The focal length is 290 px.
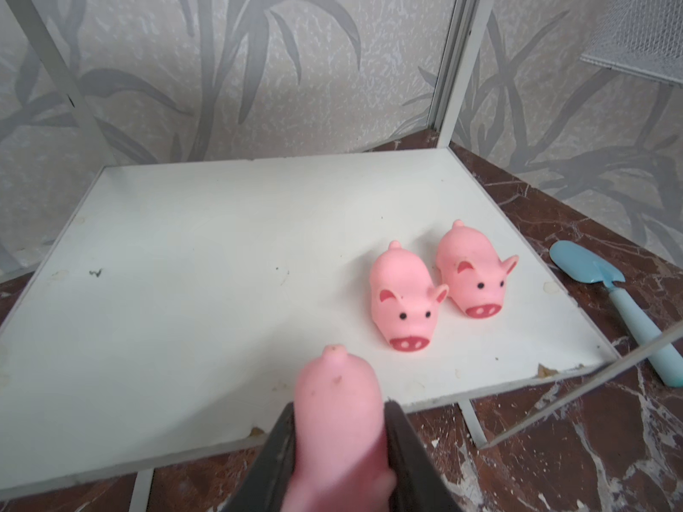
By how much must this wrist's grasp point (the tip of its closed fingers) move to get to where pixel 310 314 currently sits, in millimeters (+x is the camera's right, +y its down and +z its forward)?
(-16, -22, 55)

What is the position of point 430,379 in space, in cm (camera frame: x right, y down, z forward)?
(4.1, 5.3, 13.1)

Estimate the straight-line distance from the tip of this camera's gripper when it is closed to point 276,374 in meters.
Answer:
0.045

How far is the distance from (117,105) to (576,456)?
60.0 cm

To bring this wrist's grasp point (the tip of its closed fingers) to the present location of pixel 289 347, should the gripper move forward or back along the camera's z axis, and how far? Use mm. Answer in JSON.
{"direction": "forward", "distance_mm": 43}

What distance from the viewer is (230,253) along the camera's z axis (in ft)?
0.568

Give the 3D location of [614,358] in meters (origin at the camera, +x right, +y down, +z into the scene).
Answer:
(0.134, 0.047, 0.140)

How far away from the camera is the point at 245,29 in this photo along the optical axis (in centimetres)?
38.7

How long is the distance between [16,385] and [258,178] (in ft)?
0.543

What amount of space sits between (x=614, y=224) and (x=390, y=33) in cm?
52.0

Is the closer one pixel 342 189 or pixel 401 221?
pixel 401 221

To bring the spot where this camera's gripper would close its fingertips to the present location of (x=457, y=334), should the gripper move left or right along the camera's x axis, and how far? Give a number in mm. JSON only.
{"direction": "right", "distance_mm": 59}

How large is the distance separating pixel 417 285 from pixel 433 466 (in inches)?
3.03

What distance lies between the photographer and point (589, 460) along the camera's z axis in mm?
254

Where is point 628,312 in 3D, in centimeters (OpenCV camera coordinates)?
(33.7, 6.1, 33.4)

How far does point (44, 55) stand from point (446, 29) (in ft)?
2.176

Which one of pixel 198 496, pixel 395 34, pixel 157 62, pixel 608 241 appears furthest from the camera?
pixel 395 34

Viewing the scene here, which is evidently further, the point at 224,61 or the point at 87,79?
the point at 224,61

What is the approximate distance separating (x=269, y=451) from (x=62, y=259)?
175 mm

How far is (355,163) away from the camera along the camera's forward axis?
0.805 ft

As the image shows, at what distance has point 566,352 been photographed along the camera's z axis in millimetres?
142

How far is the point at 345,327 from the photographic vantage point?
0.479 ft

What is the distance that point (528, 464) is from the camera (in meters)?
0.251

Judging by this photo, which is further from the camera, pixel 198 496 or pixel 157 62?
pixel 157 62

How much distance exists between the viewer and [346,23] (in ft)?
1.518

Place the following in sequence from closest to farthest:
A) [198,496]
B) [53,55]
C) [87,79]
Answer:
1. [53,55]
2. [198,496]
3. [87,79]

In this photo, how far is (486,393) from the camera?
0.135 metres
